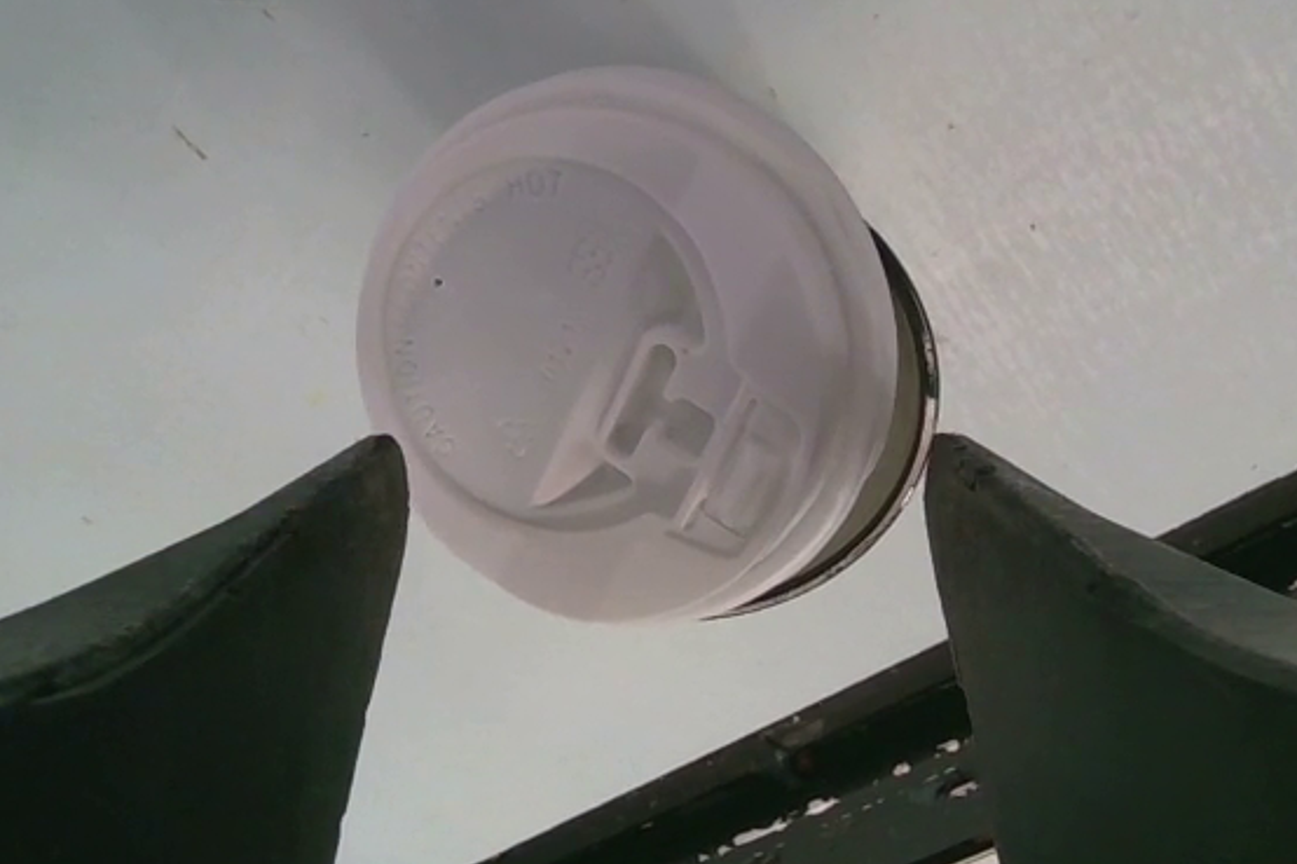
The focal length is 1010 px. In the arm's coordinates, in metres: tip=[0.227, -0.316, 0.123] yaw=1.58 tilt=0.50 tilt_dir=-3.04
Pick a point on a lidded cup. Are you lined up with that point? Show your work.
Lidded cup: at (626, 333)
Where the gripper would land: (664, 452)
Gap right in the image ~ -0.006 m
Gap up in the image ~ 0.017 m
Image right, in the arm's axes = (cos(yaw), sin(yaw)) = (cos(1.58), sin(1.58)) = (-0.009, 1.000)
Image up, in the arm's axes = (-sin(yaw), cos(yaw)) = (-1.000, -0.009)
Move = gap right * image right + gap up * image up = -0.006 * (-0.009, 1.000) + 0.017 * (-1.000, -0.009) = (-0.017, -0.006) m
New position = tip + move = (0.227, -0.316) + (-0.017, -0.006) = (0.210, -0.322) m
Length of the move = sqrt((-0.017)**2 + (-0.006)**2) = 0.018 m
Lined up (within 0.02 m)? 0.018 < 0.02, so yes
